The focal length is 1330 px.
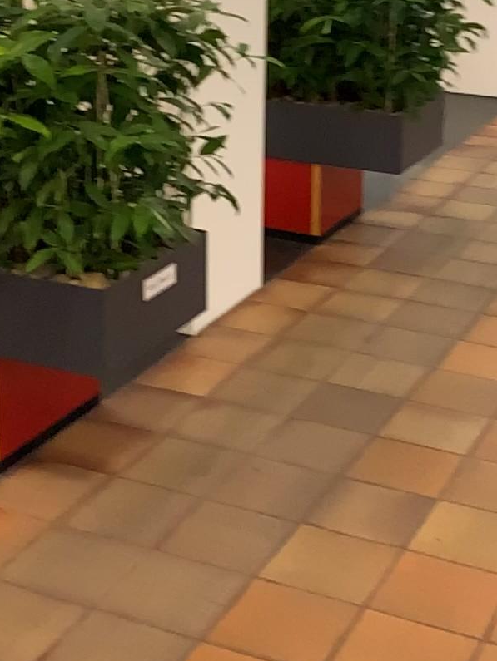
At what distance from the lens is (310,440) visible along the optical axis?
3489 mm

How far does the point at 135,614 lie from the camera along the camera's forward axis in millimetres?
2753

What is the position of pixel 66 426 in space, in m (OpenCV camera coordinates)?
(-0.47, 0.25, 3.49)

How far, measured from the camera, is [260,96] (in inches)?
170

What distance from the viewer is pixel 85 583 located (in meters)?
2.85

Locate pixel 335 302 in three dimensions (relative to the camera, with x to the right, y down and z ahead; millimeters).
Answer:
(284, -92, 4356)

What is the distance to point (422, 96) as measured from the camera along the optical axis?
4.77m

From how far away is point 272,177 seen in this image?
4.64m

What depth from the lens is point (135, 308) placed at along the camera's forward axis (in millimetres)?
3161

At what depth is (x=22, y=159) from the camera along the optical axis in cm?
300

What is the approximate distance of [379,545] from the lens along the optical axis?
301 centimetres
